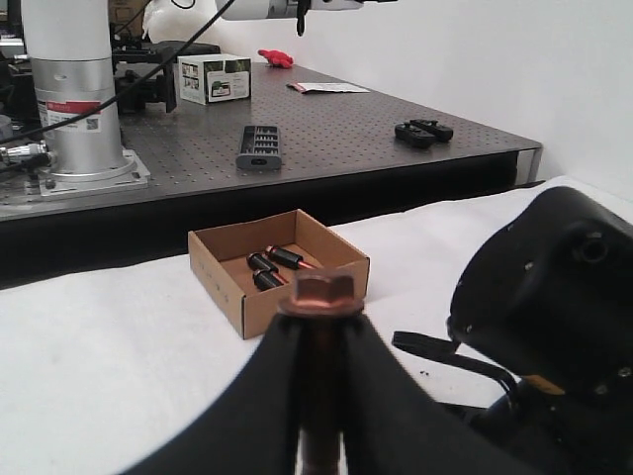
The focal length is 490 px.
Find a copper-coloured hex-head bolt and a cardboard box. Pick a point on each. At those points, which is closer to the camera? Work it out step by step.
Copper-coloured hex-head bolt: at (323, 292), depth ≈ 10.8 cm
Cardboard box: at (212, 78), depth ≈ 105.4 cm
Depths: 10.8 < 105.4
Closer: copper-coloured hex-head bolt
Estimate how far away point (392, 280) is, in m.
0.560
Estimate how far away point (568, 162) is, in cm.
89.4
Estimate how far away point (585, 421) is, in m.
0.194
